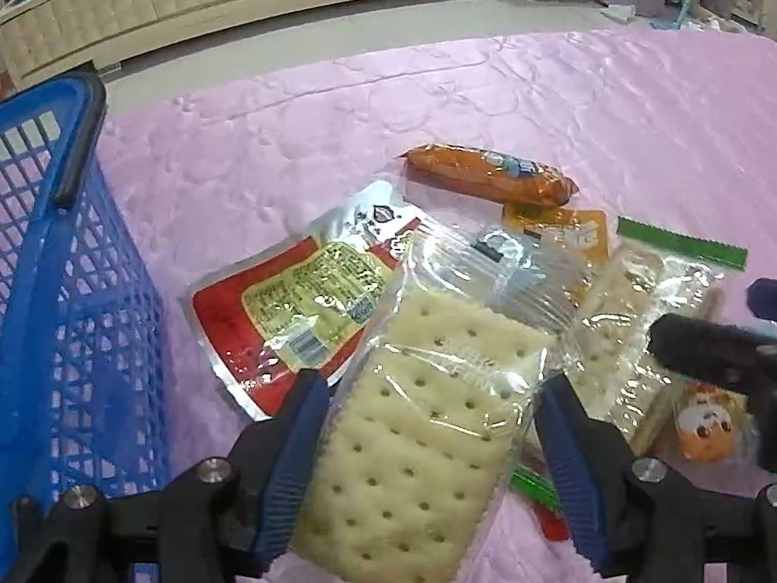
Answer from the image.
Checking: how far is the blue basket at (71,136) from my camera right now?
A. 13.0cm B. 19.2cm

A

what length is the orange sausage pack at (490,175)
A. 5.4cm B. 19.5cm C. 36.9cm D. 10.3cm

D

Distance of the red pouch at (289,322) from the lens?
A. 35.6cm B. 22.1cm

B

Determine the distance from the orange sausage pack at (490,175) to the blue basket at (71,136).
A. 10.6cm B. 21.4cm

B

